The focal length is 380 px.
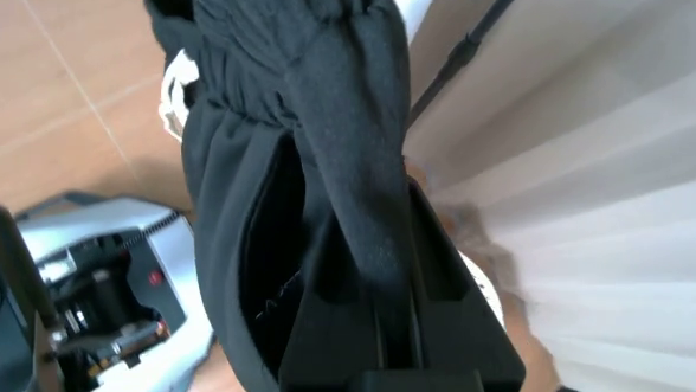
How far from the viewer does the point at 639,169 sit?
2.191 ft

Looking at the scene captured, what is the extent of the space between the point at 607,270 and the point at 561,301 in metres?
0.260

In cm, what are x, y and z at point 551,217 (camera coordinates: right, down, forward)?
(51.0, 5.4, 95.4)

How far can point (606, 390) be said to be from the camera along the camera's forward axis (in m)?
1.028

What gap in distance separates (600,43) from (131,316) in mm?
1137

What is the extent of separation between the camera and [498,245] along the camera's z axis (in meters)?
1.253

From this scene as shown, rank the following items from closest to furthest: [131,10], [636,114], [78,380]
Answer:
[636,114] → [78,380] → [131,10]

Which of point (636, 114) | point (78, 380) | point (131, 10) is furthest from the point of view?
point (131, 10)

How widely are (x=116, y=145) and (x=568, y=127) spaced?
1261 millimetres

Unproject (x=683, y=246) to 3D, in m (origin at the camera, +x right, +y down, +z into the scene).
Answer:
(0.593, 0.090, 0.665)

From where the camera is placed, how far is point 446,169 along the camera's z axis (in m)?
1.289

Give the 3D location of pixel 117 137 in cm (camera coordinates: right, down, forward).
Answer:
(-73.5, -18.5, 120.9)

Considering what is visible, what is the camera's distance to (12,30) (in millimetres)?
1209

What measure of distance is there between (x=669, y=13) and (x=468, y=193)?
2.608 feet

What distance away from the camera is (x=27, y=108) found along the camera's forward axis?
1.175 metres

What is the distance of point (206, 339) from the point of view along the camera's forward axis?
0.946m

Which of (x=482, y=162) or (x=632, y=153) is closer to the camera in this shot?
(x=632, y=153)

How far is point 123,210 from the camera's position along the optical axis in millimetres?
947

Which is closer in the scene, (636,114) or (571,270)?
(636,114)

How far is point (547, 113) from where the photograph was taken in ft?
2.578

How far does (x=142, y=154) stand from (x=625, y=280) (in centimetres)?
136.5

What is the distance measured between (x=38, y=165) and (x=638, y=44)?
1.503 m

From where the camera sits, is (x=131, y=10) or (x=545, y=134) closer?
(x=545, y=134)
